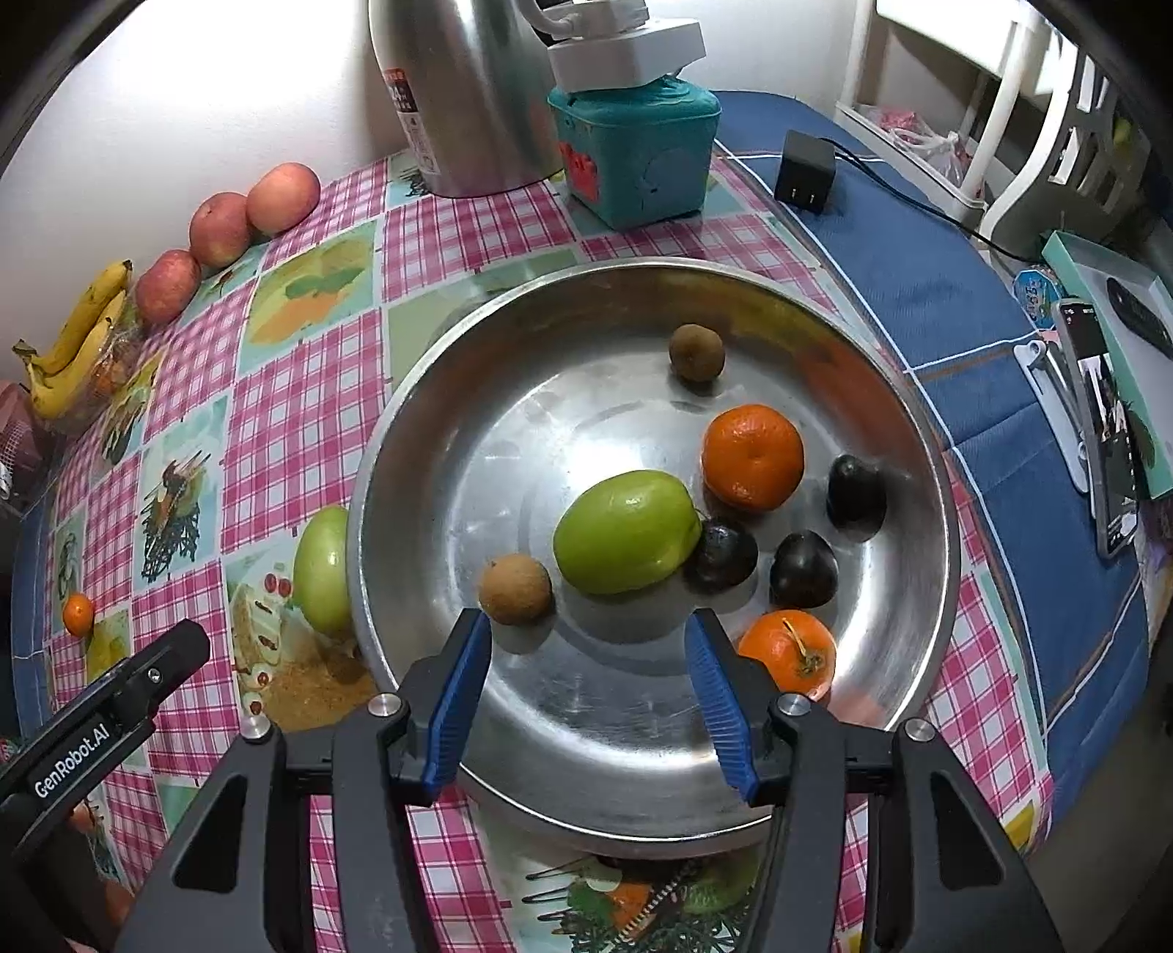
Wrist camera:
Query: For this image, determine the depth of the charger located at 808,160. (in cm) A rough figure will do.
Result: 20cm
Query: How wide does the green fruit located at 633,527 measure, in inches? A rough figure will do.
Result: 2in
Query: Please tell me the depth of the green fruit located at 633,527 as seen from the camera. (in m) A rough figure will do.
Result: 0.14m
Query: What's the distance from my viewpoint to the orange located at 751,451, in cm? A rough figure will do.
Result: 15cm
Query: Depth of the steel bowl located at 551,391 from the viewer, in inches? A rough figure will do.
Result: 8in
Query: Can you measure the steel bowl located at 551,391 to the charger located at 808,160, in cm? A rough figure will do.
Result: 24cm
